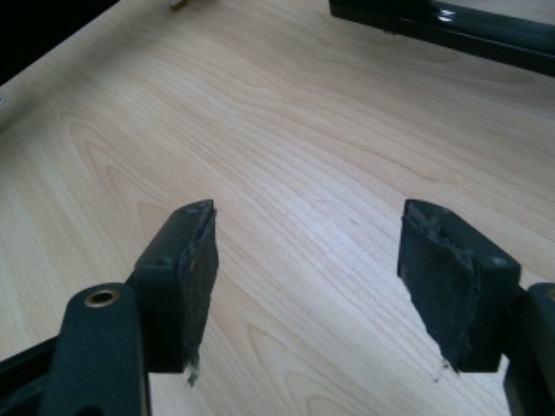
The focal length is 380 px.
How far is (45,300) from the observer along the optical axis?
0.247 meters

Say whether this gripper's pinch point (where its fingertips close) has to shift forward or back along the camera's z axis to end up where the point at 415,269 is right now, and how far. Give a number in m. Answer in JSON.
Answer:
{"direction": "back", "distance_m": 0.021}

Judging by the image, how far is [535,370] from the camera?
0.063 metres

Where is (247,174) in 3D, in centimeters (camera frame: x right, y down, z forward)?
(-2.0, -2.3, 25.5)

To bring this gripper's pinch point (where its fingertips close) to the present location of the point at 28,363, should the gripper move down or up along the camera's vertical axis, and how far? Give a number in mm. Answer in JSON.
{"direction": "down", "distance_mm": 20}

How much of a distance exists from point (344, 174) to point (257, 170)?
0.193 ft

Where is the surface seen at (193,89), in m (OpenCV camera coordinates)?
(-0.073, -0.103, 0.327)

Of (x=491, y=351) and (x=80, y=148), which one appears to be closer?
(x=491, y=351)

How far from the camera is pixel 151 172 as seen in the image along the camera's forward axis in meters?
0.284

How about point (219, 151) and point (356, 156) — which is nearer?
point (356, 156)

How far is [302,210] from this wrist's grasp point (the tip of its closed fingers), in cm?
11.4

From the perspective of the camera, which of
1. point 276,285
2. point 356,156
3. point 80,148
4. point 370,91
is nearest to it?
point 276,285

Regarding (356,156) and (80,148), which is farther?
(80,148)

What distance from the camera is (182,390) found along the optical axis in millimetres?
189

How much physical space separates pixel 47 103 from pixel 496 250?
44.1 centimetres

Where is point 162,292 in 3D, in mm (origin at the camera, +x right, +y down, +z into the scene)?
(-21, 15, 68)

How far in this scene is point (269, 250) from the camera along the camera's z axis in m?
0.218

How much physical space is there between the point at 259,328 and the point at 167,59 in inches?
11.29

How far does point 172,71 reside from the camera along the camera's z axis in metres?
0.353

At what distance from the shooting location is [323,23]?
0.324 m

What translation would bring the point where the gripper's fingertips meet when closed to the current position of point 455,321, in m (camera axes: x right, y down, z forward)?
(0.027, 0.017, -0.037)

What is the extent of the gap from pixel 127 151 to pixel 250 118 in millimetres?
107

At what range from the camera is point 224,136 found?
28.3 cm

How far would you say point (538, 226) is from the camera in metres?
0.181

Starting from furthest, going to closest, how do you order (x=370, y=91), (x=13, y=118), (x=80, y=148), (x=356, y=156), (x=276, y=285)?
(x=13, y=118)
(x=80, y=148)
(x=370, y=91)
(x=356, y=156)
(x=276, y=285)

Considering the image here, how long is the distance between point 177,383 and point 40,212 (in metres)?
0.194
